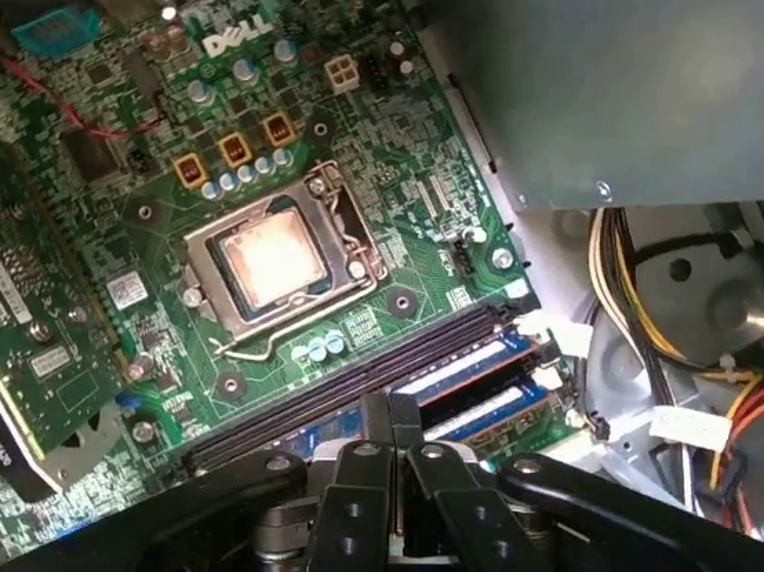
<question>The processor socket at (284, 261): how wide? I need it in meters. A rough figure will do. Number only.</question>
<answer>0.05</answer>
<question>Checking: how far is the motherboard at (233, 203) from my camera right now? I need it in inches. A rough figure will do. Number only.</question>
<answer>8</answer>
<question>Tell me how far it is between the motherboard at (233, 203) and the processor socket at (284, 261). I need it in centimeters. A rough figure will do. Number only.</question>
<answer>3</answer>
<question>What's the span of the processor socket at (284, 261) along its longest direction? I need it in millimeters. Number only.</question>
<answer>72</answer>
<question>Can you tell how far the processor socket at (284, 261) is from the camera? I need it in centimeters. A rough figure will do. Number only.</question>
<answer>21</answer>
